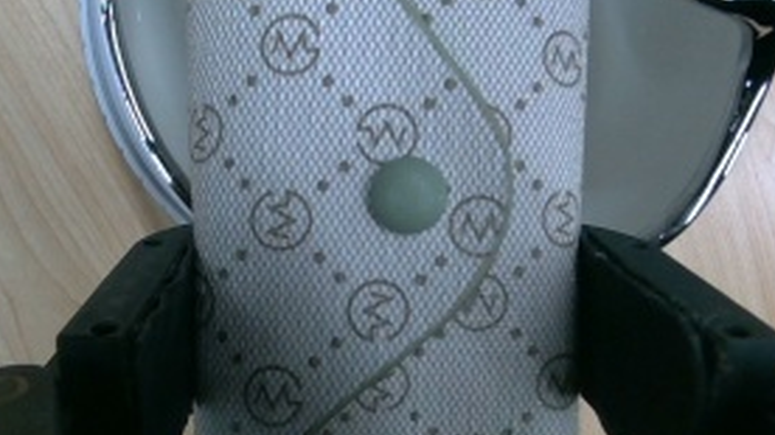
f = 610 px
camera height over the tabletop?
7.7 inches.
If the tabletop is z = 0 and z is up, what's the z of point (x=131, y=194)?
0.0 inches.
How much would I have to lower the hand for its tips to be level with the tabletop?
3.7 inches.
